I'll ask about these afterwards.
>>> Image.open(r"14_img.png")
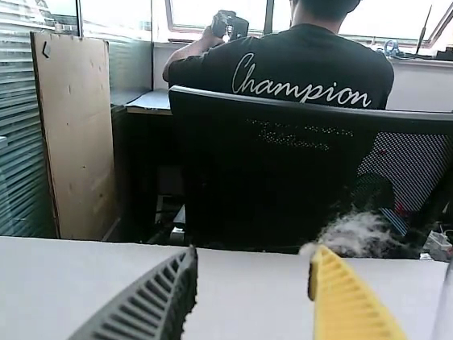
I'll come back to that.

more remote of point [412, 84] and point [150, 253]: point [412, 84]
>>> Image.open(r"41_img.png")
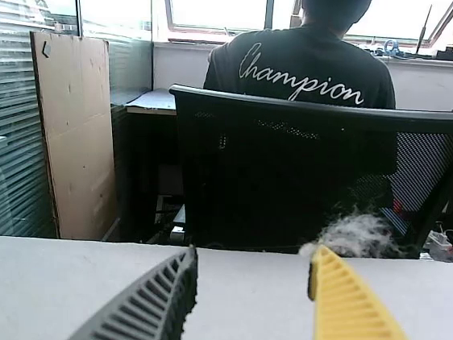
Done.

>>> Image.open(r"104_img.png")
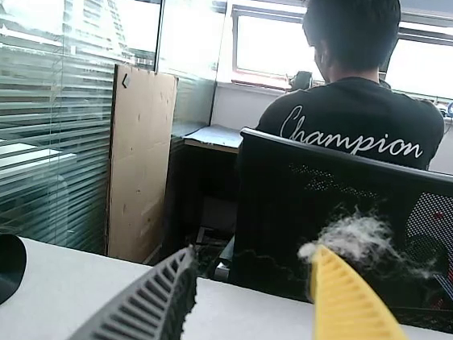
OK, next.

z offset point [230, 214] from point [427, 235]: 147.5 cm
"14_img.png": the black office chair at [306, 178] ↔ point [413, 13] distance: 192.5 cm
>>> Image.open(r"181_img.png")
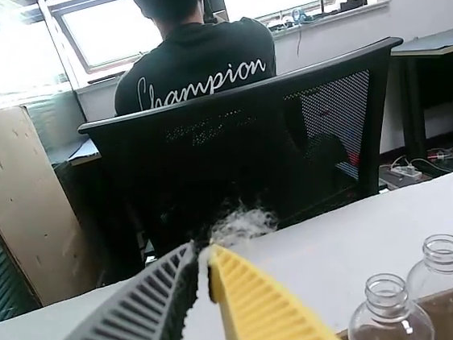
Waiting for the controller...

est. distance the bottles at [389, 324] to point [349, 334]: 2.5 cm
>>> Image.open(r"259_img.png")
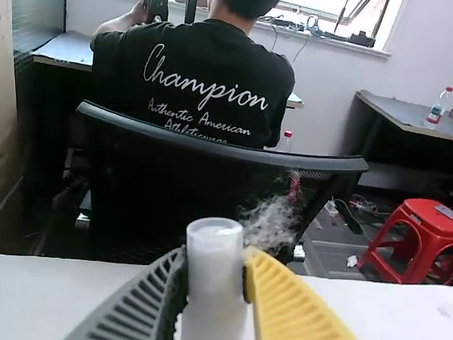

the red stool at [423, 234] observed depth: 162.0 cm
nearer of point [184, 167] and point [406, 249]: point [184, 167]
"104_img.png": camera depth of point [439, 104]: 201.0 cm
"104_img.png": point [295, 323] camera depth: 40.5 cm
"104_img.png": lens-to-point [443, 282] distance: 58.4 cm
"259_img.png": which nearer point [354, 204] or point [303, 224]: point [303, 224]
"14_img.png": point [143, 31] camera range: 173.6 cm
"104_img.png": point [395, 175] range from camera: 45.7 cm
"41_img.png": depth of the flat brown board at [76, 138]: 105.8 cm
